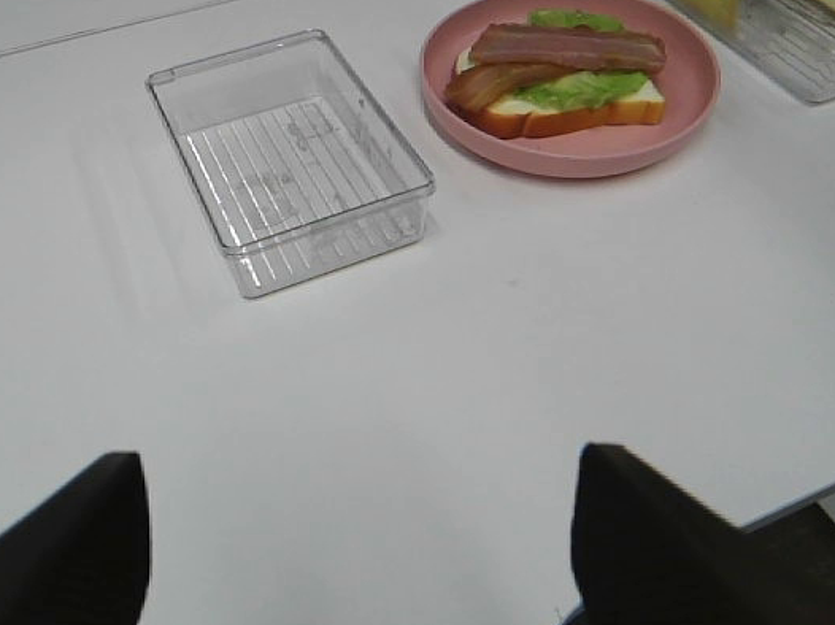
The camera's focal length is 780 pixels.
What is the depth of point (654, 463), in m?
0.39
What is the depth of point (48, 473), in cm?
40.1
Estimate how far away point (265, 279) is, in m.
0.47
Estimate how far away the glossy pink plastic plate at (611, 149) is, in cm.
53.7
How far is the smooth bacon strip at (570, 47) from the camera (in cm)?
55.3
